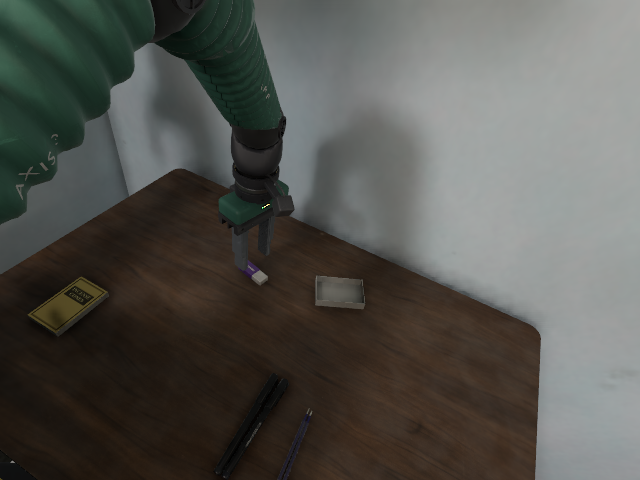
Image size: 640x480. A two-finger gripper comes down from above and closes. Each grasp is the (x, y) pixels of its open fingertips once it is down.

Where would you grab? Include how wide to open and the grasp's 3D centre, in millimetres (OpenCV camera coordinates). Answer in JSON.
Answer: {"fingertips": [[48, 295], [98, 309]], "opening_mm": 89, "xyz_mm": [-412, 104, 618]}

